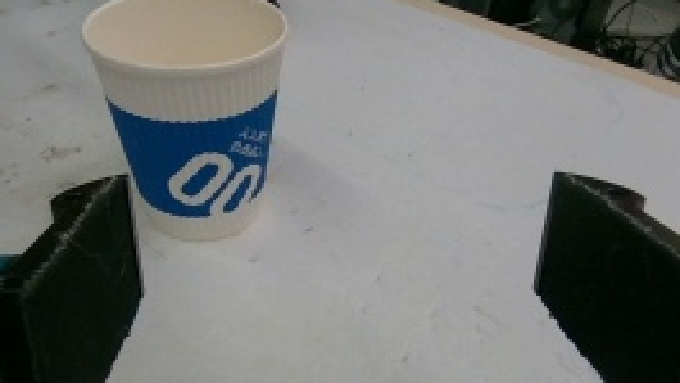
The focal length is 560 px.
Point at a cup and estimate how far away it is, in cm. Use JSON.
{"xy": [183, 44], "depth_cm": 25.1}
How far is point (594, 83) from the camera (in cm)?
38.8
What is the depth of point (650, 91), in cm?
38.3
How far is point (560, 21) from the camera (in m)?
1.599
